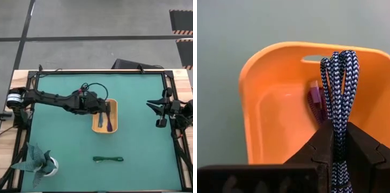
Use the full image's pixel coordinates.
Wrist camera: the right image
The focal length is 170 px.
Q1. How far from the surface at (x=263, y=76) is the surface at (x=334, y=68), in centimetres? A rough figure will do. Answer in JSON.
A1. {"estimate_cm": 8}

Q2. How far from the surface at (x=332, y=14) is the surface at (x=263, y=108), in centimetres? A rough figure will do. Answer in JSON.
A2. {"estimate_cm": 16}

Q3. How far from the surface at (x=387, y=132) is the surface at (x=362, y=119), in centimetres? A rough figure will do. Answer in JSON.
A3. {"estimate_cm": 3}

